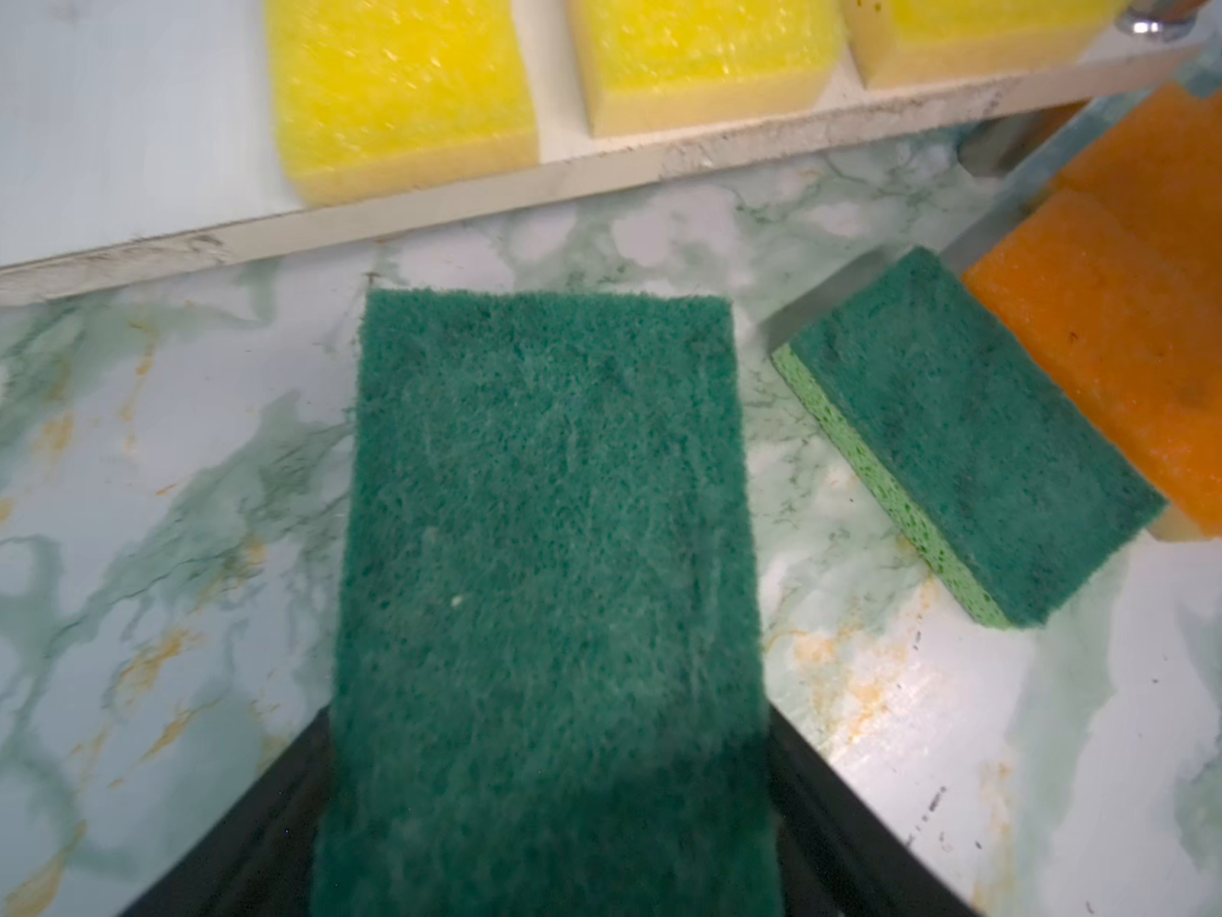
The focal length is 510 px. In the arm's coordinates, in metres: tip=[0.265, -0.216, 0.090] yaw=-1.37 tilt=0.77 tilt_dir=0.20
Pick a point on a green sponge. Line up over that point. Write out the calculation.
Green sponge: at (551, 711)
Spot straight below the gripper: (541, 722)
Offset right in the image: about 0.002 m
Offset up in the image: about 0.005 m
Image right, in the arm's axes = (cos(yaw), sin(yaw)) = (cos(-1.37), sin(-1.37)) = (0.199, -0.980)
Image up, in the arm's axes = (-sin(yaw), cos(yaw)) = (0.980, 0.199)
Move = offset right * image right + offset up * image up = 0.002 * (0.199, -0.980) + 0.005 * (0.980, 0.199) = (0.005, -0.001) m
Goal = tip + move = (0.265, -0.216) + (0.005, -0.001) = (0.270, -0.217) m
Length of the move = sqrt(0.005^2 + (-0.001)^2) = 0.005 m
Already lined up (within 0.02 m)? 0.005 < 0.02, so yes
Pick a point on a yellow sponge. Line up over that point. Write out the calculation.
Yellow sponge: at (404, 106)
Spot straight below the gripper: (541, 722)
Offset right in the image: about -0.036 m
Offset up in the image: about 0.136 m
Image right, in the arm's axes = (cos(yaw), sin(yaw)) = (cos(-1.37), sin(-1.37)) = (0.199, -0.980)
Image up, in the arm's axes = (-sin(yaw), cos(yaw)) = (0.980, 0.199)
Move = offset right * image right + offset up * image up = -0.036 * (0.199, -0.980) + 0.136 * (0.980, 0.199) = (0.126, 0.062) m
Goal = tip + move = (0.265, -0.216) + (0.126, 0.062) = (0.391, -0.154) m
Length of the move = sqrt(0.126^2 + 0.062^2) = 0.140 m
Already lined up (within 0.02 m)? 0.140 >= 0.02, so no
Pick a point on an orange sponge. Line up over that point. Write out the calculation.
Orange sponge: at (1142, 348)
Spot straight below the gripper: (541, 722)
Offset right in the image: about 0.220 m
Offset up in the image: about 0.100 m
Image right, in the arm's axes = (cos(yaw), sin(yaw)) = (cos(-1.37), sin(-1.37)) = (0.199, -0.980)
Image up, in the arm's axes = (-sin(yaw), cos(yaw)) = (0.980, 0.199)
Move = offset right * image right + offset up * image up = 0.220 * (0.199, -0.980) + 0.100 * (0.980, 0.199) = (0.142, -0.196) m
Goal = tip + move = (0.265, -0.216) + (0.142, -0.196) = (0.407, -0.412) m
Length of the move = sqrt(0.142^2 + (-0.196)^2) = 0.242 m
Already lined up (within 0.02 m)? 0.242 >= 0.02, so no
